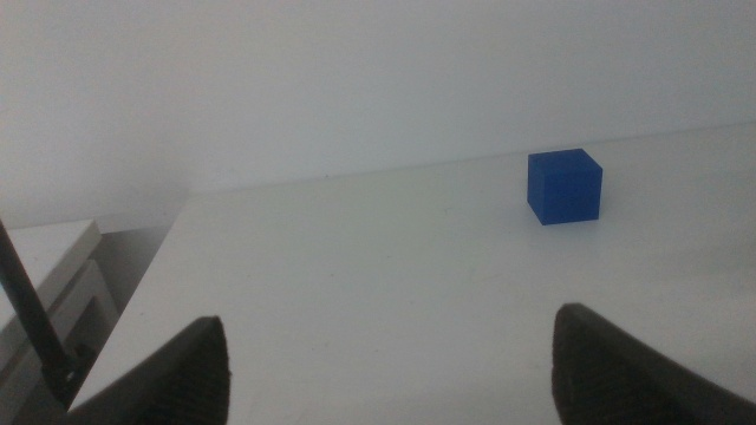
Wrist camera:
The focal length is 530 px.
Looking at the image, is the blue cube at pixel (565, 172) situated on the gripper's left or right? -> right
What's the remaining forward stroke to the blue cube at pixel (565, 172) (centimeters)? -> 34.8
